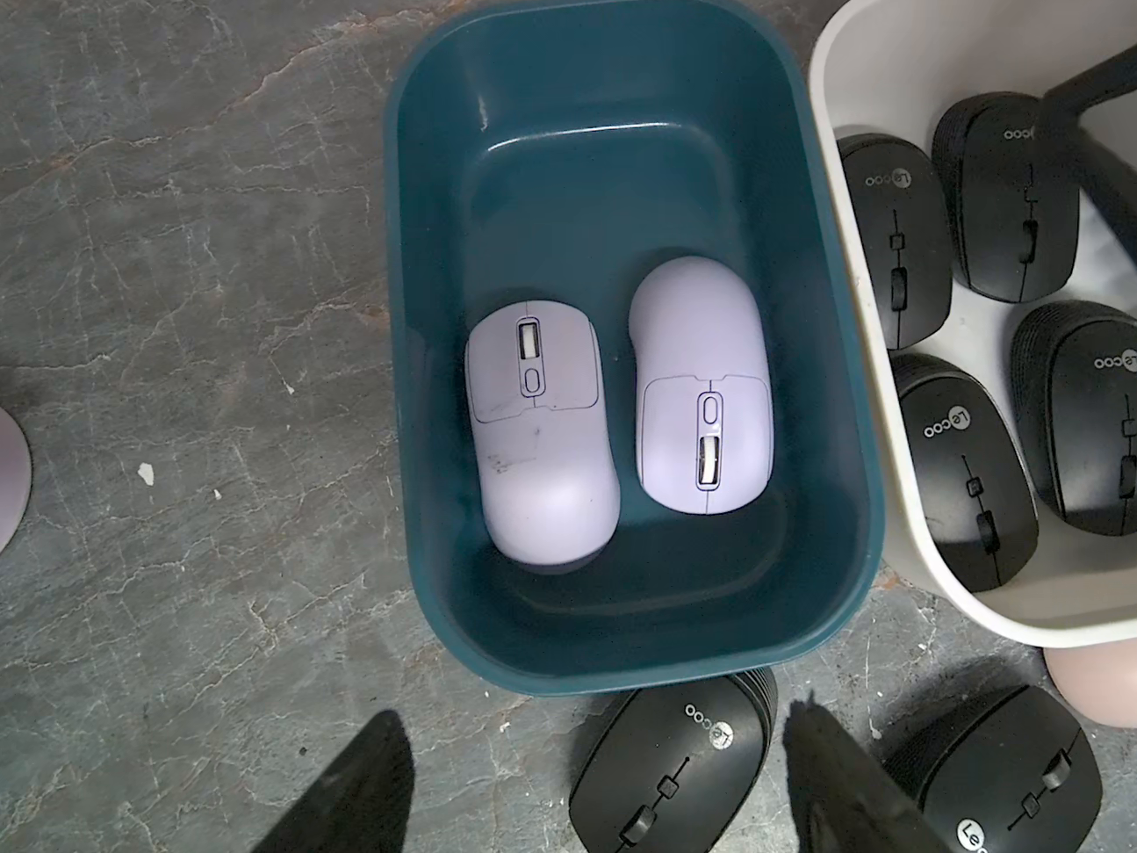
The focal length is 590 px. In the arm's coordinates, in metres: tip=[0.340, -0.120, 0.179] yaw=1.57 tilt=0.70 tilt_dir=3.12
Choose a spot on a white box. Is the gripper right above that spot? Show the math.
White box: pixel (927, 40)
Where the gripper would land: (597, 653)
Offset right in the image ≈ 0.152 m
Offset up in the image ≈ 0.244 m
Image right, in the arm's axes = (cos(yaw), sin(yaw)) = (cos(1.57), sin(1.57)) = (0.001, 1.000)
Image up, in the arm's axes = (-sin(yaw), cos(yaw)) = (-1.000, 0.001)
Move = offset right * image right + offset up * image up = 0.152 * (0.001, 1.000) + 0.244 * (-1.000, 0.001) = (-0.244, 0.152) m
New position = tip + move = (0.340, -0.120) + (-0.244, 0.152) = (0.096, 0.032) m
Distance to move = sqrt((-0.244)^2 + 0.152^2) = 0.287 m
Lined up (within 0.02 m)? 0.287 >= 0.02, so no
